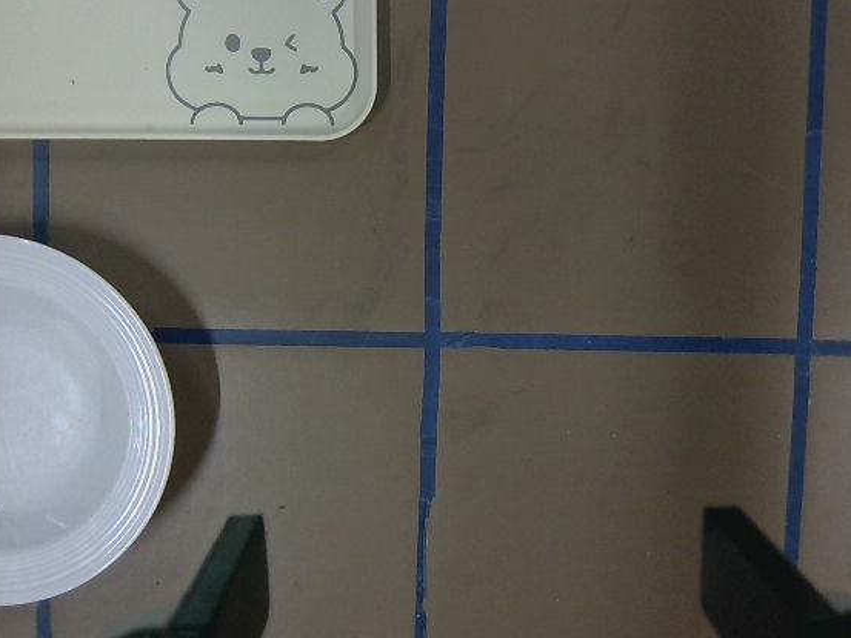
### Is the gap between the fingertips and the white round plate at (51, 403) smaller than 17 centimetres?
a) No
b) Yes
a

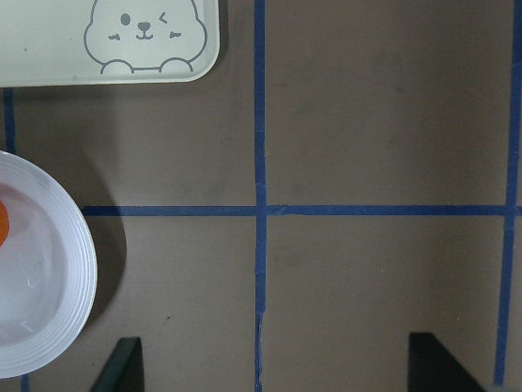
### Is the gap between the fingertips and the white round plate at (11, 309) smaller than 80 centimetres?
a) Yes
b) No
a

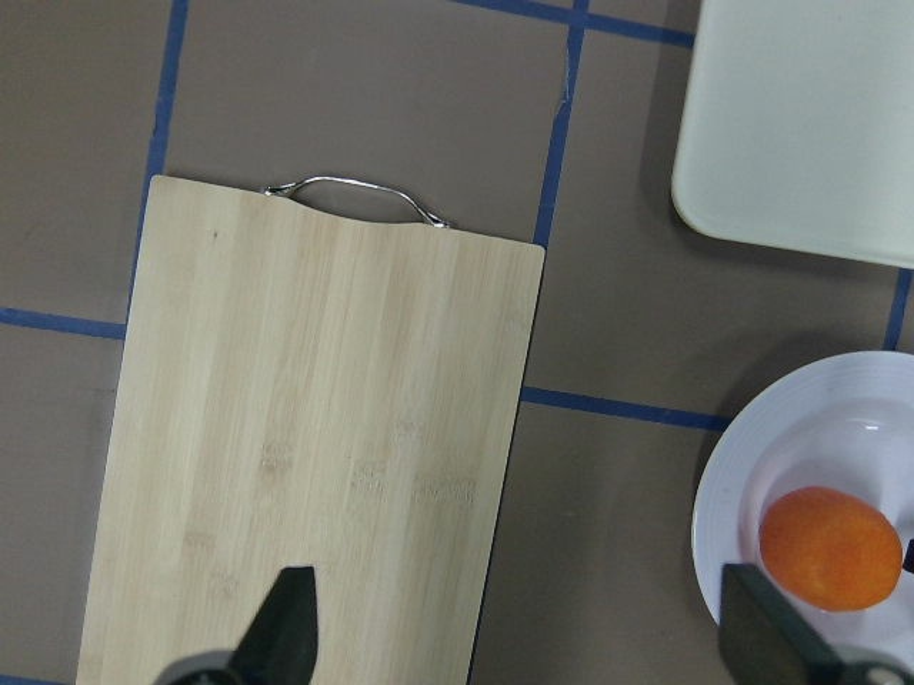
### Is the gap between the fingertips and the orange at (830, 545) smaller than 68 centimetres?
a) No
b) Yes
b

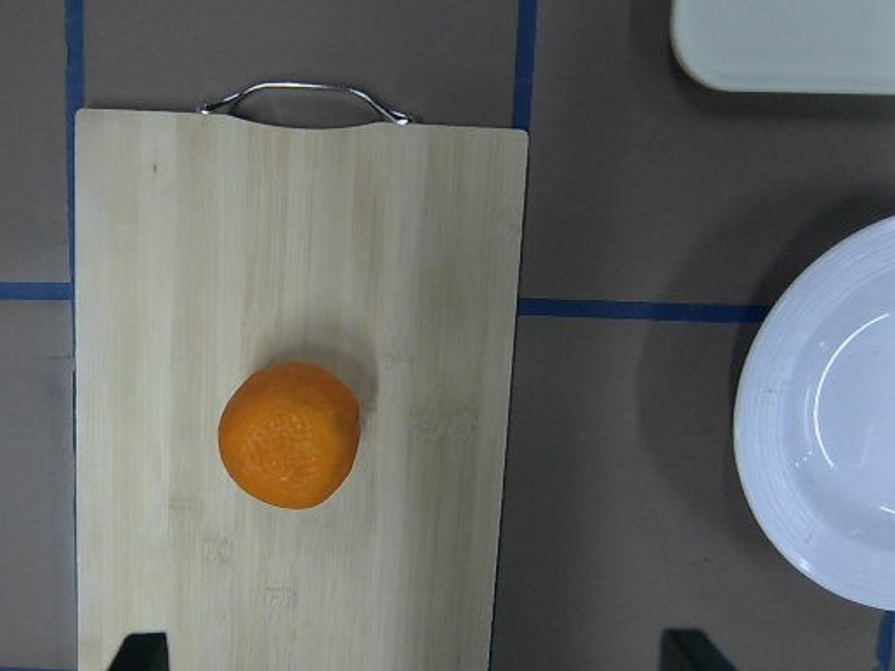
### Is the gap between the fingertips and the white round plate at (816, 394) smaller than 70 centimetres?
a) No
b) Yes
b

